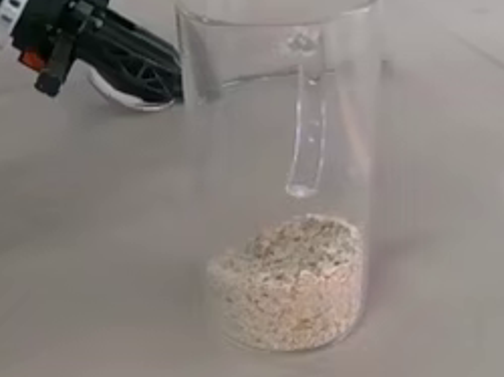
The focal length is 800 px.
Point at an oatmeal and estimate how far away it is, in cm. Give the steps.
Position in the image: (287, 275)
Edges: (220, 310), (366, 263)
Apparent size = √((366 - 220)² + (310 - 263)²) = 153 px
True size ≈ 5.5 cm
Distance = focal length · true size / apparent size = 800 · 5.5 / 153 = 28.8 cm
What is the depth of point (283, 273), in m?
0.28
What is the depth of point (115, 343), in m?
0.30
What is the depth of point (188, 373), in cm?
28.3
